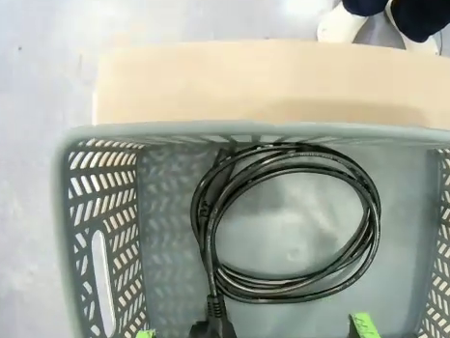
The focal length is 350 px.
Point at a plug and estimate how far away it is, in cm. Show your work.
Location: (211, 335)
Endpoints: (191, 327), (233, 327)
Apparent size = 233 − 191 = 42 px
Actual size ≈ 3.8 cm
Distance from the camera = focal length × actual size / apparent size = 350 × 3.8 / 42 = 31.7 cm
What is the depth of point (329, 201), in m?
0.301
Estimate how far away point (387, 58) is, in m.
0.276
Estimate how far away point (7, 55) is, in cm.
112.4
